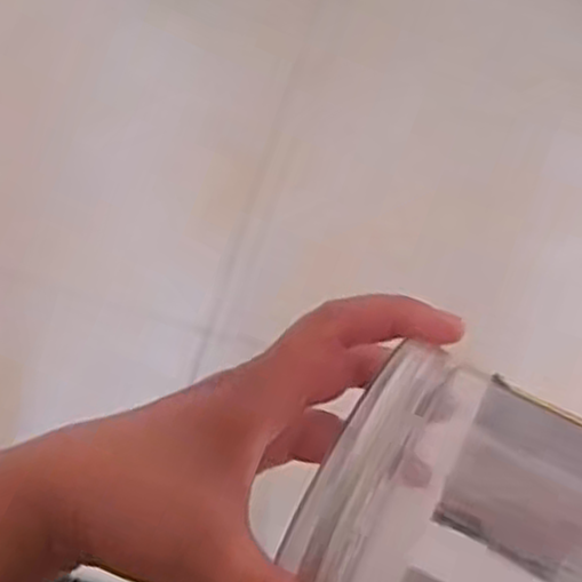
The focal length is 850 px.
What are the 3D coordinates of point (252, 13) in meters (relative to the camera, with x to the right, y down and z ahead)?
(-0.071, -0.507, 1.514)

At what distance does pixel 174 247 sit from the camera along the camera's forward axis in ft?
4.763

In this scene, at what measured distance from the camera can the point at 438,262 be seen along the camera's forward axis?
1.466 m

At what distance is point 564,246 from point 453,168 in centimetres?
22.2

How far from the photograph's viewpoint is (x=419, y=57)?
1.496 metres

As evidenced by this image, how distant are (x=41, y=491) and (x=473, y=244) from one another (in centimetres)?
125.6

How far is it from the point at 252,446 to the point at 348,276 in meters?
1.188

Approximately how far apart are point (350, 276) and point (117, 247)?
408 mm

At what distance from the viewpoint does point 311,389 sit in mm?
292

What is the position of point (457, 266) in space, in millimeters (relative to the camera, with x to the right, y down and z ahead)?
(283, -43, 1462)

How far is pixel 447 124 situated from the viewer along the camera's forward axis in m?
1.450

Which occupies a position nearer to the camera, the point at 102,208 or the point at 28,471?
the point at 28,471

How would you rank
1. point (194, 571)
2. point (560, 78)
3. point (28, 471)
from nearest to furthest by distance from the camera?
point (194, 571) < point (28, 471) < point (560, 78)

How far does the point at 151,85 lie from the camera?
151.0 cm

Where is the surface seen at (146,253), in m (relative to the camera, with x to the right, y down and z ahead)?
(-0.249, -0.067, 1.461)

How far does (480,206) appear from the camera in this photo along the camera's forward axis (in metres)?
1.455

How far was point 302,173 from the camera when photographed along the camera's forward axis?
1.451 meters

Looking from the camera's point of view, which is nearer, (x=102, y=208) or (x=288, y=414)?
(x=288, y=414)

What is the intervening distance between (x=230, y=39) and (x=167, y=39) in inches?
4.60

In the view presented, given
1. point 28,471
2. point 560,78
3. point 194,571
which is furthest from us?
point 560,78

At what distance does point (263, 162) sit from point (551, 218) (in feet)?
1.611

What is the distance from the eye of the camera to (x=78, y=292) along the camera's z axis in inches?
58.12
